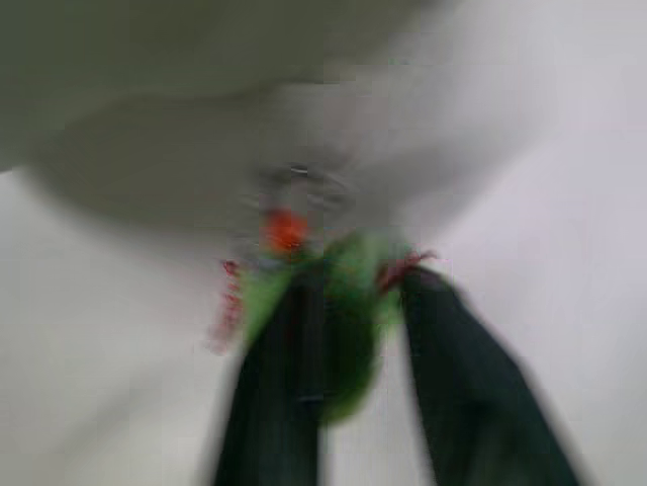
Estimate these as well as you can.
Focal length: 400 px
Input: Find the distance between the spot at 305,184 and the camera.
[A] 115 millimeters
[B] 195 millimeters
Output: A
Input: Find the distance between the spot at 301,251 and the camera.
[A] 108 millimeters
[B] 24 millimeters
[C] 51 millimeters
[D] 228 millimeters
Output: A
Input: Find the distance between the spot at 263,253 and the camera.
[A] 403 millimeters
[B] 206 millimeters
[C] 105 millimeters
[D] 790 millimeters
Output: C
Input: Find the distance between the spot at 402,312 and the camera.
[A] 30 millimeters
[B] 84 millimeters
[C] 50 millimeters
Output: B
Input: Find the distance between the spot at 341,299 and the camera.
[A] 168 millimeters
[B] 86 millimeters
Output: B
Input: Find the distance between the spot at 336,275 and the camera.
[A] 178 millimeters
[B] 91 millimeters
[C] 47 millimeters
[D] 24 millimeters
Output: B
